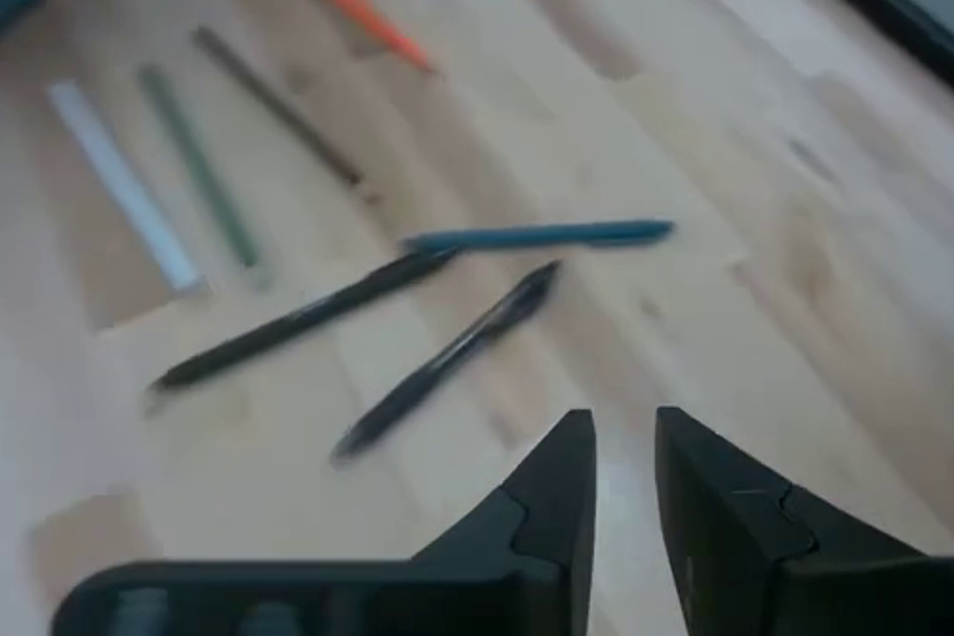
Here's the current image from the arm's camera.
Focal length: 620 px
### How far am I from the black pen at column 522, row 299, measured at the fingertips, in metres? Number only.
0.205

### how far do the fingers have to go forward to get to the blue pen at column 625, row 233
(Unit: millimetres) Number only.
235

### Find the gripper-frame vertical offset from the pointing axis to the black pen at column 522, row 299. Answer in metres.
down by 0.043

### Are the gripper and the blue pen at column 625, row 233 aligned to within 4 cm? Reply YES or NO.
YES

